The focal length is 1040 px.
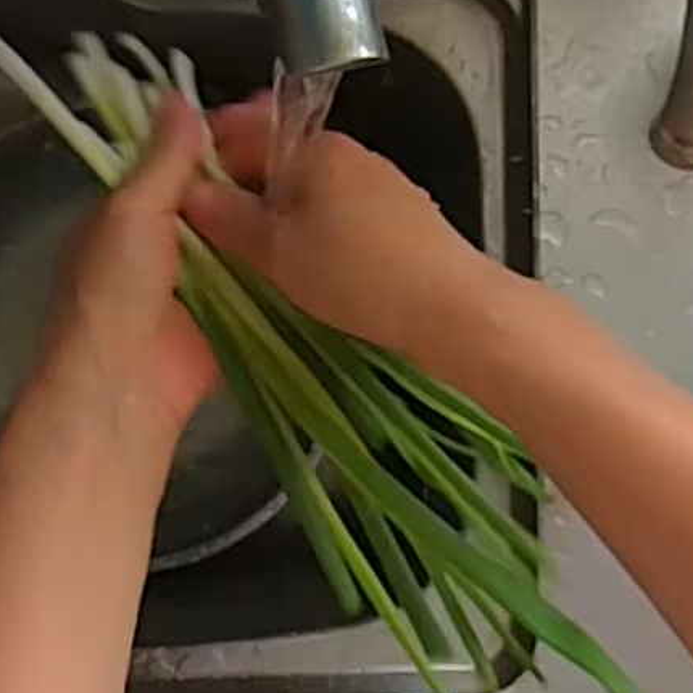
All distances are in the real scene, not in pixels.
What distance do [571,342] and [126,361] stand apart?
14.3cm

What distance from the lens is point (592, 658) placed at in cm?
29.3

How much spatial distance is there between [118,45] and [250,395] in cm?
15.4

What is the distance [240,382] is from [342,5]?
0.587 ft

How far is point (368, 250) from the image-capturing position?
0.329 metres

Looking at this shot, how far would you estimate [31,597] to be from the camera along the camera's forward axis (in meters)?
0.309

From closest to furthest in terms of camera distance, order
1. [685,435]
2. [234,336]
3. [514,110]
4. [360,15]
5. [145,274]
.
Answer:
[360,15] → [685,435] → [145,274] → [234,336] → [514,110]

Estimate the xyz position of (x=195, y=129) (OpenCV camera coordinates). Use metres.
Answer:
(-0.058, -0.083, 0.391)

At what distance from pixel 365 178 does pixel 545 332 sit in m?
0.082

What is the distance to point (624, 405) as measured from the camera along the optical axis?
0.971ft

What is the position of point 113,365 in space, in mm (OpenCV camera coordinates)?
(-77, 6, 341)

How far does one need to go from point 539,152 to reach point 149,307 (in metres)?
0.225

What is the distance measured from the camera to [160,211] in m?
0.367

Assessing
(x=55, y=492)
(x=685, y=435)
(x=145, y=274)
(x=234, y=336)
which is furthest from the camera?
(x=234, y=336)

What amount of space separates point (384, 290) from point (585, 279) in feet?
0.647

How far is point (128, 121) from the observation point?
39.9cm

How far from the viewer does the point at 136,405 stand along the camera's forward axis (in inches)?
13.51

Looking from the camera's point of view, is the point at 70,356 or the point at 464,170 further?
the point at 464,170

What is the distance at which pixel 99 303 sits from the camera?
0.346 metres

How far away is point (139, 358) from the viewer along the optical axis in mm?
347

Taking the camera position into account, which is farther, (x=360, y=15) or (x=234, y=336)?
(x=234, y=336)

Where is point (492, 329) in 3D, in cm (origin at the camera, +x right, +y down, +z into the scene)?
(4.3, -0.5, 31.3)

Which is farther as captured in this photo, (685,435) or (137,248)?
(137,248)
